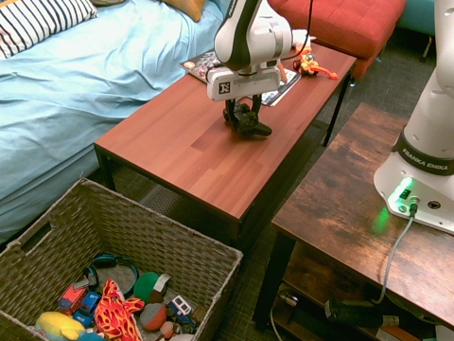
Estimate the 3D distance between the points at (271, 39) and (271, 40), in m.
0.002
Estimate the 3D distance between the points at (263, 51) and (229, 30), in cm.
8.2
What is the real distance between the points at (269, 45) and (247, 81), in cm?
19.0
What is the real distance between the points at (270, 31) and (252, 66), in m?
0.082
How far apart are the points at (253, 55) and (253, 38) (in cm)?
3.5
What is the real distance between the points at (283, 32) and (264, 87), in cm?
21.2
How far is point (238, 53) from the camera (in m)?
0.752
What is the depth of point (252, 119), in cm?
106.2
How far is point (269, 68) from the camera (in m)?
0.951
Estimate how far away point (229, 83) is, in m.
0.945
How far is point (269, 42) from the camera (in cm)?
77.6
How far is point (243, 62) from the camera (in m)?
0.763
